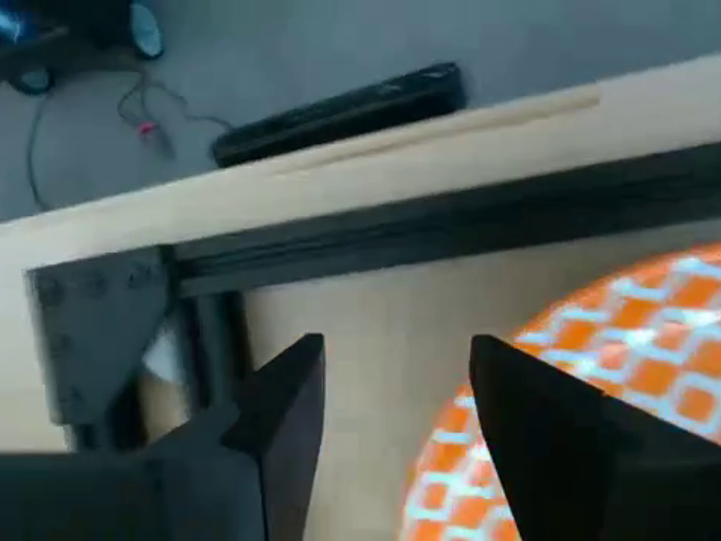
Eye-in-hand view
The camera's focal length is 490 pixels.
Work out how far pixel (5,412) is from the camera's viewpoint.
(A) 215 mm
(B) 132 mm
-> A
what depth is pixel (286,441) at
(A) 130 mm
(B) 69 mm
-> B
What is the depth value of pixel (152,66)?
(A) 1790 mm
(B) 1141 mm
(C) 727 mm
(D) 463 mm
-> B
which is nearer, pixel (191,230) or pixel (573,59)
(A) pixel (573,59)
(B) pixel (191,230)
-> B
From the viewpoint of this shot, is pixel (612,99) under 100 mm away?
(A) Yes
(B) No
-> B
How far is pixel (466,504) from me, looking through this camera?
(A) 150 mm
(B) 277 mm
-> A
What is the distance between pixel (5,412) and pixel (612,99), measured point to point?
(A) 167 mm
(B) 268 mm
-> B
